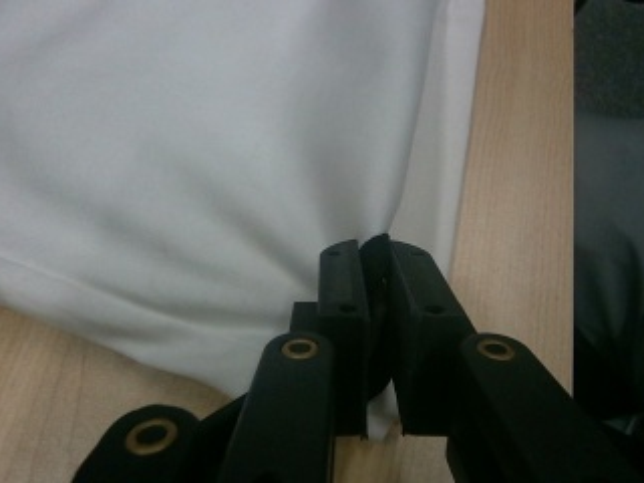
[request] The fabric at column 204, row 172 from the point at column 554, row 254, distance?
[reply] 12.1 cm
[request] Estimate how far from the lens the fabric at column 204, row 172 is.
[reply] 14.9 cm
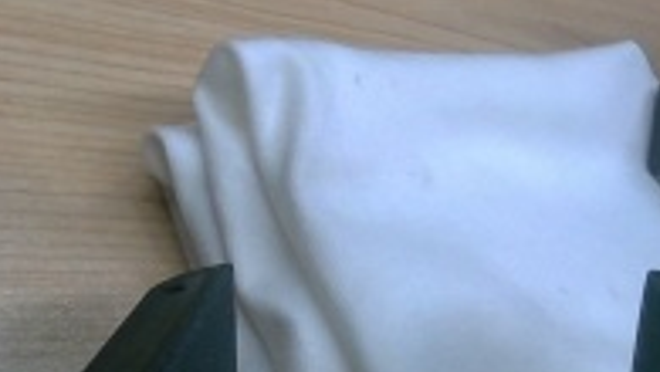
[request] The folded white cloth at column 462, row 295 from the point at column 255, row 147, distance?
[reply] 3.8 cm
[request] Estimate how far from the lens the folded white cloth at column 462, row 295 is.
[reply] 10.9 cm
